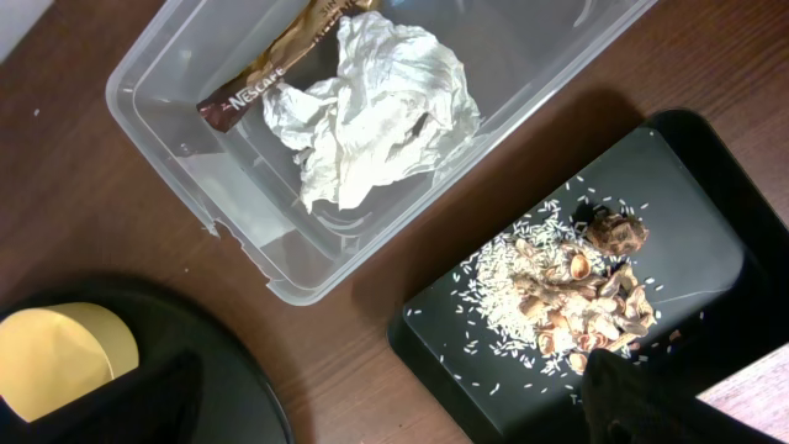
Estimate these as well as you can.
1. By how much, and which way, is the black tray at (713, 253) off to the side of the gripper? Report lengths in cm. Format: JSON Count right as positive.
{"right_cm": 24.9}
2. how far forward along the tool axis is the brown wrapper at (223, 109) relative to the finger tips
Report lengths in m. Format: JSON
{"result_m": 0.234}
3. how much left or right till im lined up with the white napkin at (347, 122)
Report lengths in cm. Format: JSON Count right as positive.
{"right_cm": -3.3}
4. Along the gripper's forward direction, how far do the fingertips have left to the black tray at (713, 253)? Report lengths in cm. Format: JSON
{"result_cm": 20.0}
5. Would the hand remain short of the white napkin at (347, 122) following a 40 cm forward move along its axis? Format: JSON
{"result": false}
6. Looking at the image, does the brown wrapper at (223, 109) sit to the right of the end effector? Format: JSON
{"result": false}
